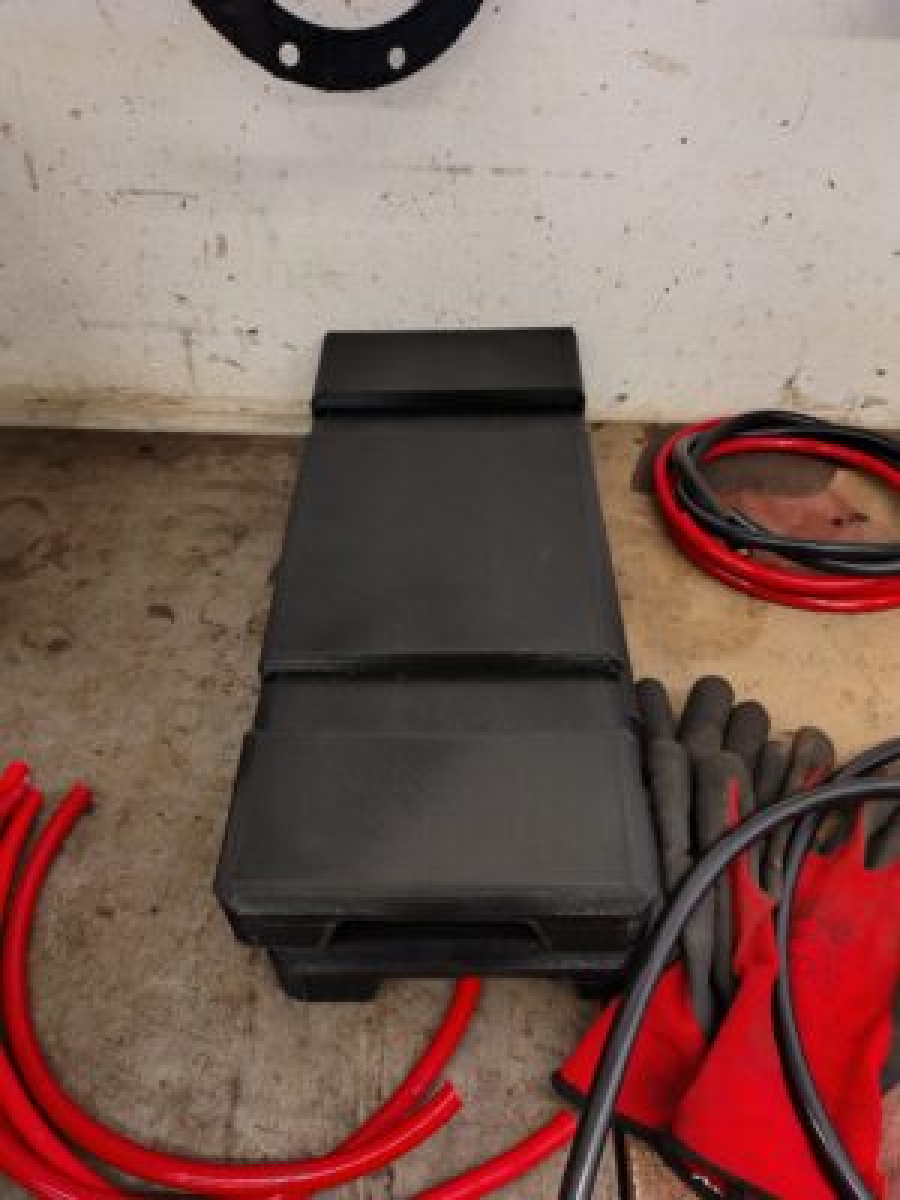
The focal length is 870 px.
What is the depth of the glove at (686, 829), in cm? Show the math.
Opposite edges: (752, 701), (578, 1103)
Real size ≈ 22.9 cm
Size in the image = √((752 - 578)² + (1103 - 701)²) = 438 px
Depth = focal length × real size / size in the image = 870 × 22.9 / 438 = 45.5 cm
